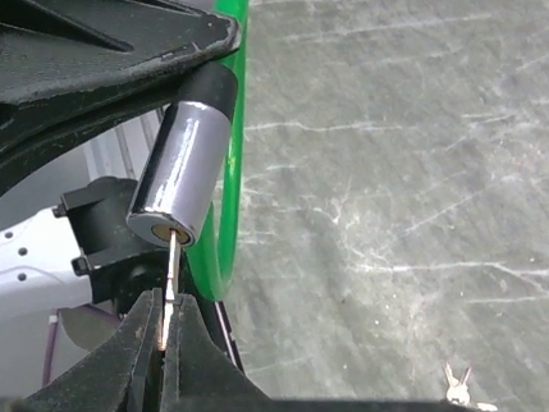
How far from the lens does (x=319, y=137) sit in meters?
0.53

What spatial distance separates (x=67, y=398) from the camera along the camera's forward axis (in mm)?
71

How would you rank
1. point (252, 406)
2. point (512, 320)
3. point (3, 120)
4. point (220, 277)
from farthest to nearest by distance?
point (512, 320)
point (220, 277)
point (3, 120)
point (252, 406)

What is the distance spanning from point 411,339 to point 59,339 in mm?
318

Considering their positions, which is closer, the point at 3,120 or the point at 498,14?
the point at 3,120

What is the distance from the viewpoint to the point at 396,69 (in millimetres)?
541

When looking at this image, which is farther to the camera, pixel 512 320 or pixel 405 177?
pixel 405 177

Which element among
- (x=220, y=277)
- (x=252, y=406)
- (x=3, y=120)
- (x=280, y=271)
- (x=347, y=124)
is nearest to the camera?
(x=252, y=406)

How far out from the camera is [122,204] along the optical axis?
39.3 centimetres

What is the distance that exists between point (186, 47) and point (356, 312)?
340 millimetres

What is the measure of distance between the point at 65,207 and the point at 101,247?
0.04 metres

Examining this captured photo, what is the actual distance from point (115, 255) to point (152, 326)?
275mm

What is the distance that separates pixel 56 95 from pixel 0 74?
0.02 m

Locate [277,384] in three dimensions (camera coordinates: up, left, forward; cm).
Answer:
(-14.9, -0.1, 46.2)

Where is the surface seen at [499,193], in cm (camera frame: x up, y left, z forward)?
(0.9, -18.0, 48.3)

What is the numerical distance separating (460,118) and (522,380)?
0.722ft

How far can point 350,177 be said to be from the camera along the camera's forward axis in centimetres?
51.3

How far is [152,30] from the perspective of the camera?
17.4 centimetres

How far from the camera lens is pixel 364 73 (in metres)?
0.55

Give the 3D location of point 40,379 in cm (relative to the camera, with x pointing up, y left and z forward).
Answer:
(-16.6, 22.3, 49.7)

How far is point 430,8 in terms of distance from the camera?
555 millimetres

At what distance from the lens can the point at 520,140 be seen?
19.50 inches
